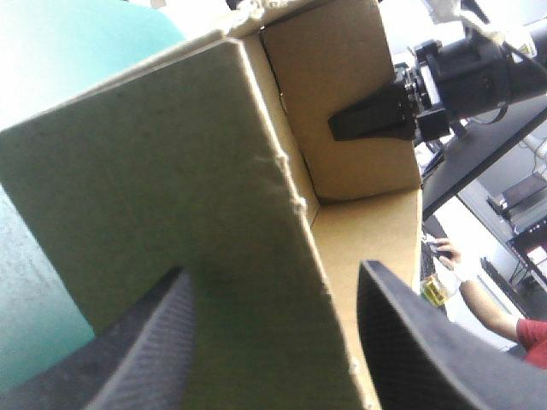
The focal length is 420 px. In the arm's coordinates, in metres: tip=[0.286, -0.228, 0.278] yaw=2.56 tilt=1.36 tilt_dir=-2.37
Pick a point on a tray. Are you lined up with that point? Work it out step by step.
Tray: at (197, 188)
Where the gripper would land if it went straight down: (275, 294)
Error right in the image ≈ -0.034 m
Error up in the image ≈ 0.016 m
Image right, in the arm's axes = (cos(yaw), sin(yaw)) = (cos(2.56), sin(2.56)) = (-0.836, 0.549)
Image up, in the arm's axes = (-sin(yaw), cos(yaw)) = (-0.549, -0.836)
Move = error right * image right + error up * image up = -0.034 * (-0.836, 0.549) + 0.016 * (-0.549, -0.836) = (0.020, -0.032) m
New position = tip + move = (0.286, -0.228) + (0.020, -0.032) = (0.306, -0.260) m
Length of the move = sqrt(0.020^2 + (-0.032)^2) = 0.038 m
Lined up (within 0.02 m)? 0.038 >= 0.02, so no
